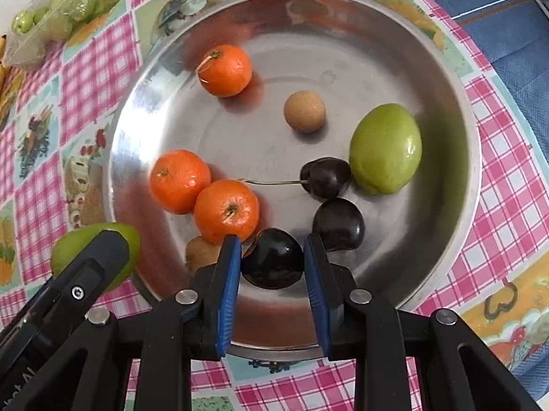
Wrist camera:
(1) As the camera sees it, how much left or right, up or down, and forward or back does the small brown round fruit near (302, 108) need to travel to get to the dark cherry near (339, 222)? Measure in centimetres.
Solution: 1.6 centimetres to the right, 6.3 centimetres down, 2.2 centimetres back
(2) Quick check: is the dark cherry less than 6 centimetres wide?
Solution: yes
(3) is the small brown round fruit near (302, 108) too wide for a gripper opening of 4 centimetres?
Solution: no
